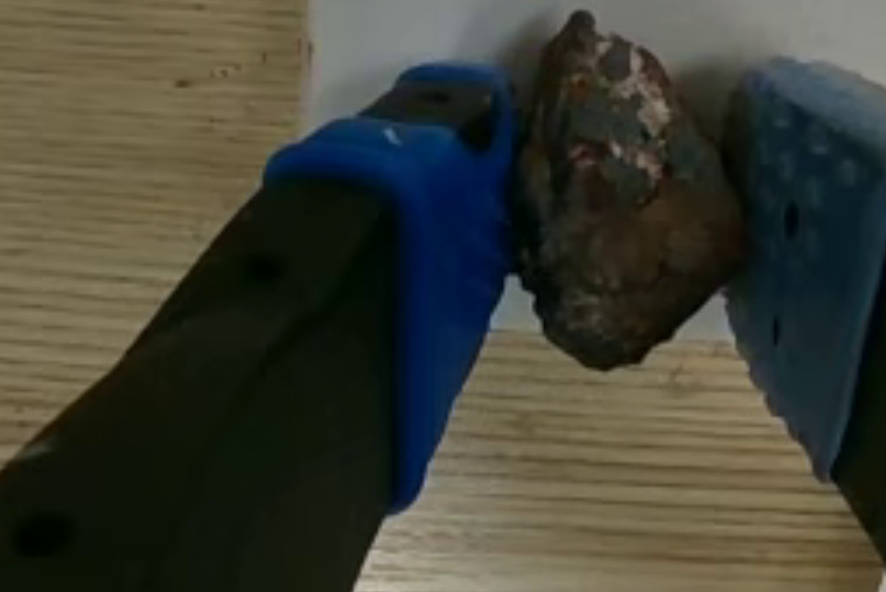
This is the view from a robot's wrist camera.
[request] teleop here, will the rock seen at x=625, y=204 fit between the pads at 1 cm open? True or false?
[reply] false
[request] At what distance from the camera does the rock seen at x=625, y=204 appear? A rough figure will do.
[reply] 12 cm
